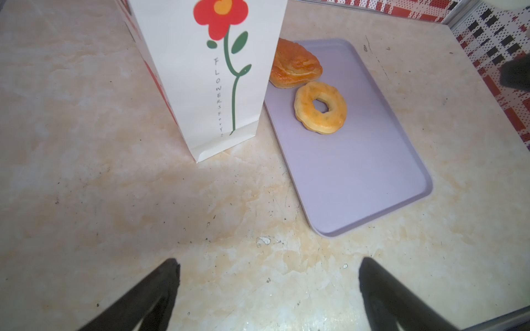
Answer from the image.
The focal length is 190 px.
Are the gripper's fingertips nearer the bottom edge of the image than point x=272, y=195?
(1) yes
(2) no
1
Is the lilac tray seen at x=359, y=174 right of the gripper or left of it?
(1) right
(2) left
1
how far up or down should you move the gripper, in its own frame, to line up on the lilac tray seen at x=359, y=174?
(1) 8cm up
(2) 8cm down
2
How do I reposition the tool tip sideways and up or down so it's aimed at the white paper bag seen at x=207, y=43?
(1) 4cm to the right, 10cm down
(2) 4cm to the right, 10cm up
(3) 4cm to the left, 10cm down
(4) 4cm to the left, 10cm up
4
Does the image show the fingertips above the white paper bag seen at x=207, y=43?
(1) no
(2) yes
1
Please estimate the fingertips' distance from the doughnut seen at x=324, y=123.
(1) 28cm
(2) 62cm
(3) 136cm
1
